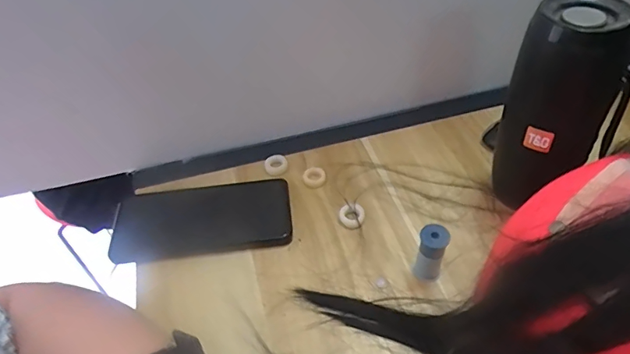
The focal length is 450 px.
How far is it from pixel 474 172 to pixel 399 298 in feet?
0.536

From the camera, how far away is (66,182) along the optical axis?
463 mm

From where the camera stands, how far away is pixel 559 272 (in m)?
0.261

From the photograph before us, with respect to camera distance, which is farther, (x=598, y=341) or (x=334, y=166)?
(x=334, y=166)

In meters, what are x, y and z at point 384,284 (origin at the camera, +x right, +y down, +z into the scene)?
(0.057, 0.087, 0.364)

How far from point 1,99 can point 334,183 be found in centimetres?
27.7

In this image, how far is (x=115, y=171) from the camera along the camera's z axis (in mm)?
469

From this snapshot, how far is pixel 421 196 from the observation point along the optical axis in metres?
0.430

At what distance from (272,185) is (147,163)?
5.63 inches

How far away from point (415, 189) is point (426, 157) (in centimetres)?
4.4

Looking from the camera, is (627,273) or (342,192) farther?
(342,192)

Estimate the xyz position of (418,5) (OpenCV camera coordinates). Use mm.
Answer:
(100, -166, 433)

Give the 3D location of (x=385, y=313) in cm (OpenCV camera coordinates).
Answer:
(5.4, 10.5, 34.5)

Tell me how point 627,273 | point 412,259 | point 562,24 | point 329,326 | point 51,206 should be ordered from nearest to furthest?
point 627,273 < point 562,24 < point 329,326 < point 412,259 < point 51,206

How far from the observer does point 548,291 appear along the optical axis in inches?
10.38

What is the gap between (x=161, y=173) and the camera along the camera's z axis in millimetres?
496

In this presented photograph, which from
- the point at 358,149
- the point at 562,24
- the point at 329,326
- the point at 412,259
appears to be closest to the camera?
the point at 562,24

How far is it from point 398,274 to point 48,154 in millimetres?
329

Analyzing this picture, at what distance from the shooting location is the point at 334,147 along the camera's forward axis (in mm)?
482

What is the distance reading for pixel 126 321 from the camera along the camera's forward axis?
303 mm

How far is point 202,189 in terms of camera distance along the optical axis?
44.1 centimetres

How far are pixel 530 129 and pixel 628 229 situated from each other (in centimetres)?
11.7

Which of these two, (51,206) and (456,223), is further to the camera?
(51,206)
